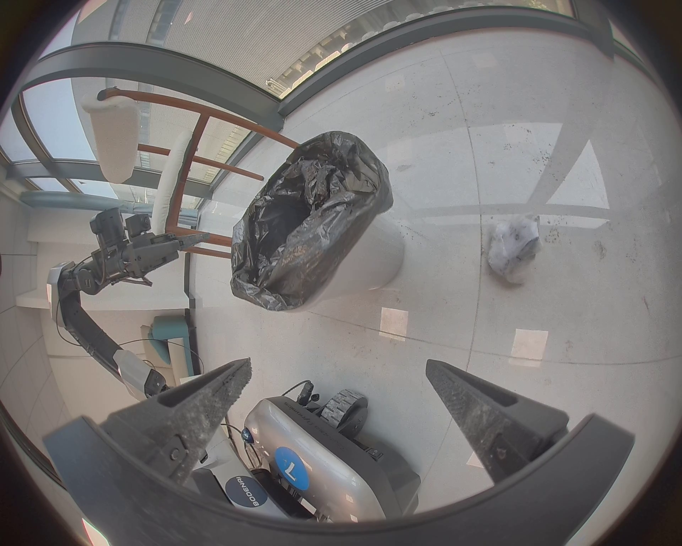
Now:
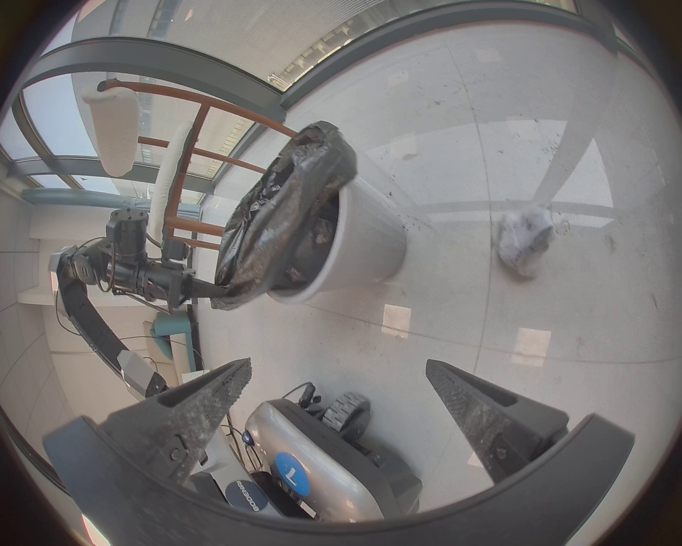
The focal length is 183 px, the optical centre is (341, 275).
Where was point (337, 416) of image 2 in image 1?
[334, 414]
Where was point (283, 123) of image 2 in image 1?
[281, 131]
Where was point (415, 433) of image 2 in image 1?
[411, 433]
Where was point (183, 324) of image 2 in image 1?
[181, 328]
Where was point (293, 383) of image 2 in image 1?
[292, 381]
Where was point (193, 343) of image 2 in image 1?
[190, 348]
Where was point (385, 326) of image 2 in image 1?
[381, 330]
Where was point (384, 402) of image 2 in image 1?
[381, 404]
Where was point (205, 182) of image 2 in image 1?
[203, 187]
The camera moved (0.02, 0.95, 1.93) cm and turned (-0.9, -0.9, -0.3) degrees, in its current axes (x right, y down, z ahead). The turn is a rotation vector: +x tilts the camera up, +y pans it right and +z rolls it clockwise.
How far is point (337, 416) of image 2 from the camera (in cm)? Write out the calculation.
In image 1: (334, 414)
Lens distortion: too large to triangulate
Depth ≈ 34.3 cm
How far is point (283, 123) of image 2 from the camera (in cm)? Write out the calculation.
In image 1: (281, 131)
Lens distortion: too large to triangulate
Depth ≈ 75.6 cm
